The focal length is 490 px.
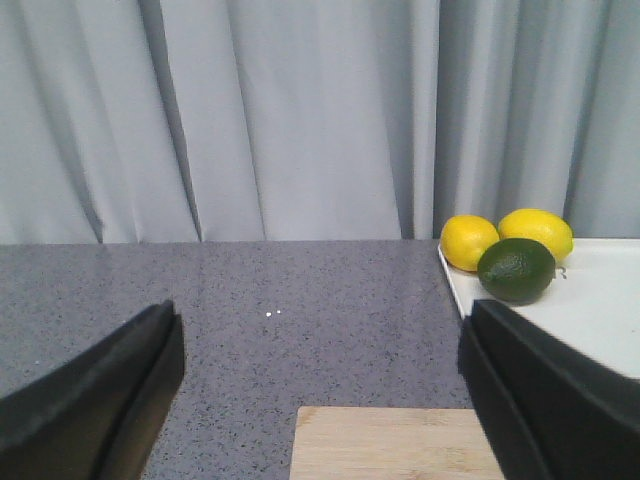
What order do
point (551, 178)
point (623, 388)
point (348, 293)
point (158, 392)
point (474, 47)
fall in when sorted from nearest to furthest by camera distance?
point (623, 388), point (158, 392), point (348, 293), point (474, 47), point (551, 178)

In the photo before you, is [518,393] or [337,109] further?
[337,109]

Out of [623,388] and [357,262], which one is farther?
[357,262]

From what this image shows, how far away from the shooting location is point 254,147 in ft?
2.100

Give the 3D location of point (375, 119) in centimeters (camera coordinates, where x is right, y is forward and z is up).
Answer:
(6.9, 61.9, 12.4)

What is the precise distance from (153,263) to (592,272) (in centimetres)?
53.4

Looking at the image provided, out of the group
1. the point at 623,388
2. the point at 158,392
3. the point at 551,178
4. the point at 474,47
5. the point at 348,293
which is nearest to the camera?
the point at 623,388

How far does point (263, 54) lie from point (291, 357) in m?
0.358

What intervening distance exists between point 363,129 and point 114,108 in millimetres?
308

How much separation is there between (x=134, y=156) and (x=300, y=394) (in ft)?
1.263

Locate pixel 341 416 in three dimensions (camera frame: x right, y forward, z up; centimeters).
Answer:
(1.5, 36.3, -14.6)

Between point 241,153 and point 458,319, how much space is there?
0.331 metres

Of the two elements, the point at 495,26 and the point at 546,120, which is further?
the point at 546,120

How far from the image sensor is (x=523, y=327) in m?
0.093

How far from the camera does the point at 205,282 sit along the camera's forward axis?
585 millimetres

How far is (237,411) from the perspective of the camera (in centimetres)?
39.4

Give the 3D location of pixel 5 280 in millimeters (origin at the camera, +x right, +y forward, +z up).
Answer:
(-382, 599, -76)

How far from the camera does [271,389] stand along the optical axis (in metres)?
0.415

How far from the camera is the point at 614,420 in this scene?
0.216 ft

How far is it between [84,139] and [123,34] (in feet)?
0.478

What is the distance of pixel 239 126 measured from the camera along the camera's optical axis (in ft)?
2.014

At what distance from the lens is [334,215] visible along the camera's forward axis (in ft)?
2.210

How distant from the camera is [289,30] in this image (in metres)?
0.582
